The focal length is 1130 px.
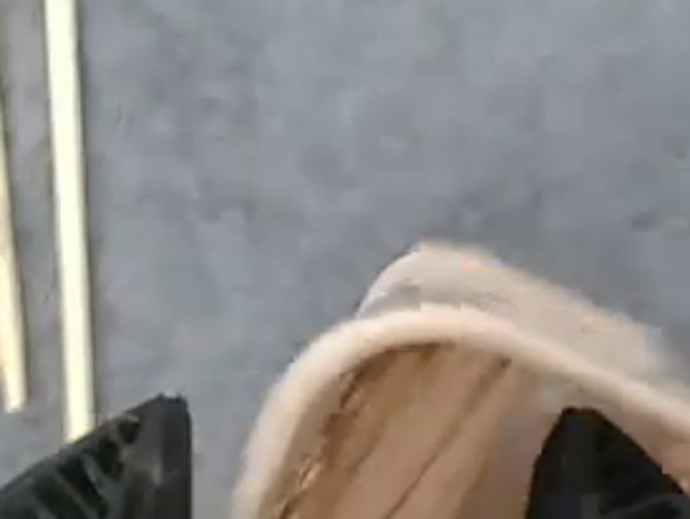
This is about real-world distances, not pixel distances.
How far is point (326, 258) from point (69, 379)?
70 mm

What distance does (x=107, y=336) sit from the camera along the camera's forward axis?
26.6 centimetres

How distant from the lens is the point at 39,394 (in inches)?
10.28

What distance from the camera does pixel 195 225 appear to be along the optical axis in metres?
0.273

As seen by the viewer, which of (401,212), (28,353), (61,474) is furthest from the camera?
(401,212)

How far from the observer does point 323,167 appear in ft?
0.932

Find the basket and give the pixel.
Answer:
(285, 416)

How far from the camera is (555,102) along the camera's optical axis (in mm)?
306

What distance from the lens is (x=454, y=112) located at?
0.971 ft

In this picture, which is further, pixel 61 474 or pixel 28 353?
pixel 28 353

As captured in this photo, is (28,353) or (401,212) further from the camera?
(401,212)

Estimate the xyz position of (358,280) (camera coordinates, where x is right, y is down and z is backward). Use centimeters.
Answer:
(0.3, 0.5, -28.9)

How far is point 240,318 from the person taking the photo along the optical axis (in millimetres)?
278

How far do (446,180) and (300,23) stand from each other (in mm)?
55

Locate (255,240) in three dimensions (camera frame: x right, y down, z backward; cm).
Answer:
(-2.2, -0.5, -27.9)

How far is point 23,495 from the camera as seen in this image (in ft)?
0.356

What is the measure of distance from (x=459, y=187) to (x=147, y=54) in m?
0.088

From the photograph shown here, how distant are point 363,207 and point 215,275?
0.042 metres
